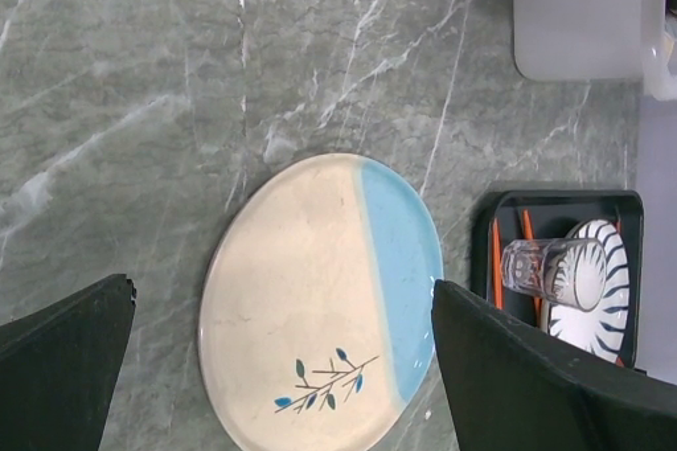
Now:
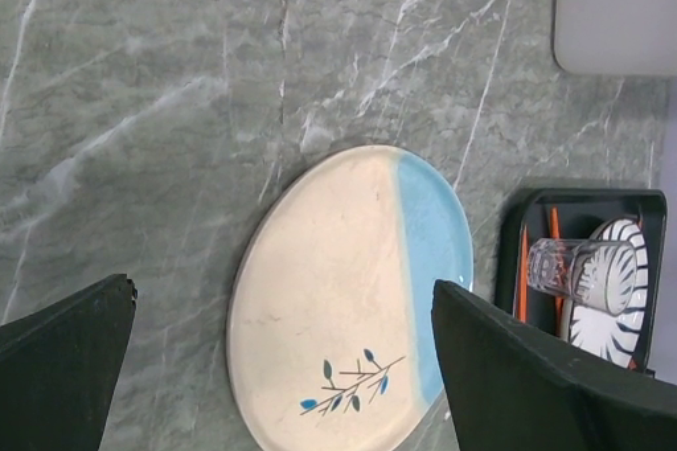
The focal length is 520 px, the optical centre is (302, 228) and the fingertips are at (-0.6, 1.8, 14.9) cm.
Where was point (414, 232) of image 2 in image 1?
[382, 235]
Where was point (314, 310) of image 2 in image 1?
[284, 310]
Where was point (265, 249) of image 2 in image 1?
[232, 253]
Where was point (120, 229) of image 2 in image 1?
[92, 237]
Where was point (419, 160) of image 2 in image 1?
[383, 167]
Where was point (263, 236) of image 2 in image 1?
[230, 241]
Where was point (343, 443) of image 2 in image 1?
[320, 440]
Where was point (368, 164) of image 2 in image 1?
[331, 171]
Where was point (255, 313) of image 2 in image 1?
[226, 314]
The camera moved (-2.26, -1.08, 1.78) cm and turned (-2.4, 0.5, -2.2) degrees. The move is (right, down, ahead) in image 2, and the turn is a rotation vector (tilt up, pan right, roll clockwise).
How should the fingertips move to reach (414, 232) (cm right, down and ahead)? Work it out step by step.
Same point in image 1: (382, 235)
Lens distortion: small
With the camera's turn undone = (382, 235) rotated by (2.4, -0.5, 2.2) degrees = (377, 216)
Parallax in x = 377 − 414 = -37 px
Pixels from centre = 377 − 302 = 75 px
Depth = (focal length × move right − pixels from centre × move ahead) / parallax = (520 × (-2.26) − 75 × 1.78) / (-37) = (-1175.2 − 133.5) / (-37) = -1308.7 / (-37) = 35.4 cm
Right of the camera = (x − centre x) × depth / focal length = (414 − 302) × 35.4 / 520 = 7.6 cm
Down from the camera = (y − centre y) × depth / focal length = (232 − 228) × 35.4 / 520 = 0.3 cm
From the fingertips = (right, down, depth) − fingertips = (7.6, 0.3, 35.4) − (-0.6, 1.8, 14.9) = (8.2, -1.5, 20.5) cm
If I closed now, would that point be between the fingertips? no
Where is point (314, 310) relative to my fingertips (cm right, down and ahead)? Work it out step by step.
Same point in image 1: (284, 310)
Lens distortion: small
With the camera's turn undone = (284, 310) rotated by (2.4, -0.5, 2.2) degrees = (277, 287)
Parallax in x = 277 − 314 = -37 px
Pixels from centre = 277 − 302 = -25 px
Depth = (focal length × move right − pixels from centre × move ahead) / parallax = (520 × (-2.26) − (-25) × 1.78) / (-37) = (-1175.2 − (-44.5)) / (-37) = -1130.7 / (-37) = 30.6 cm
Right of the camera = (x − centre x) × depth / focal length = (314 − 302) × 30.6 / 520 = 0.7 cm
Down from the camera = (y − centre y) × depth / focal length = (310 − 228) × 30.6 / 520 = 4.8 cm
From the fingertips = (right, down, depth) − fingertips = (0.7, 4.8, 30.6) − (-0.6, 1.8, 14.9) = (1.3, 3.0, 15.7) cm
If I closed now, would that point be between the fingertips? no
